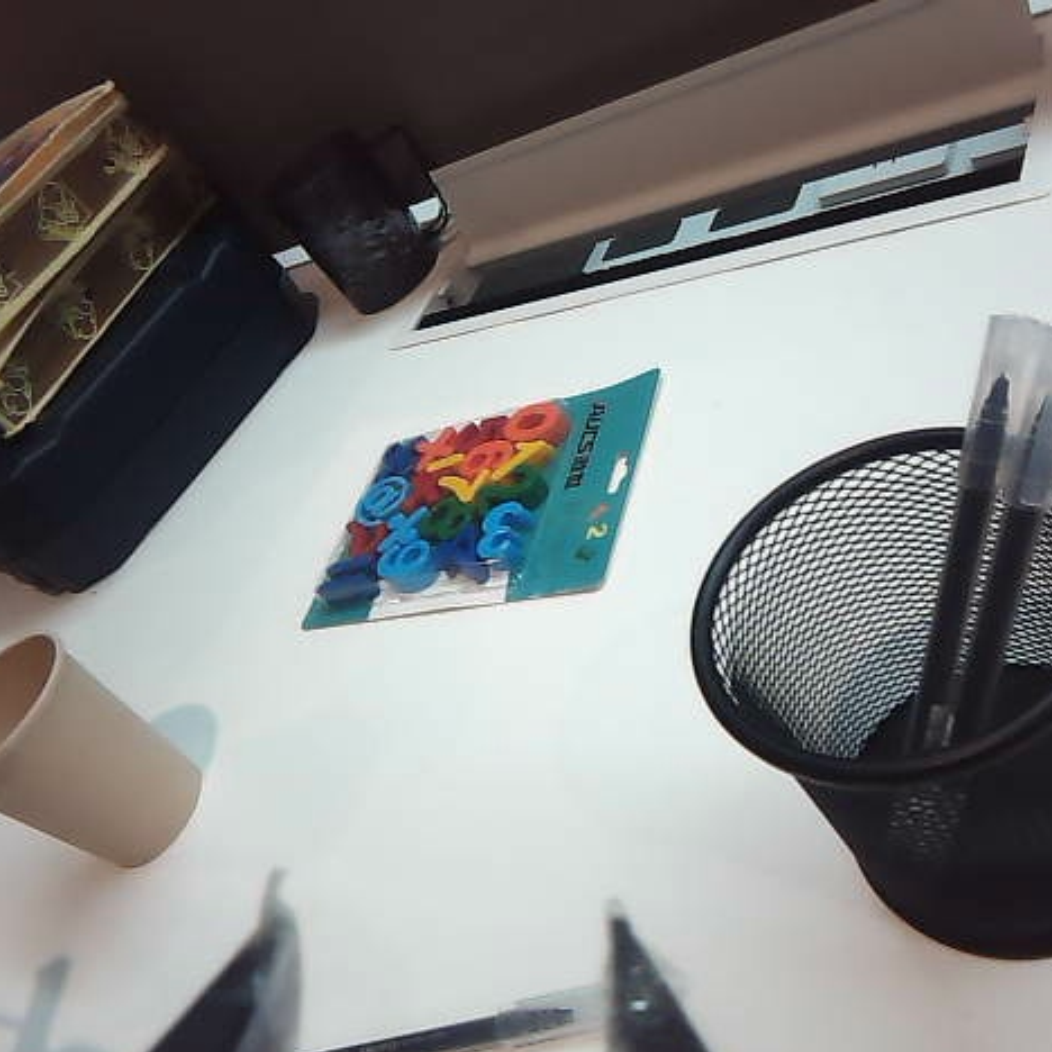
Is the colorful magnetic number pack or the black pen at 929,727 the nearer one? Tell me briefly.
Should be the black pen.

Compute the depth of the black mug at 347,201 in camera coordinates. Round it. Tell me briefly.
That's 0.68 meters.

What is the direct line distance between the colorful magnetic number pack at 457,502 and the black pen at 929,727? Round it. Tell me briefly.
Straight line: 0.28 meters.

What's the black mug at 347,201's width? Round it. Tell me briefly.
I'd put it at 0.10 meters.

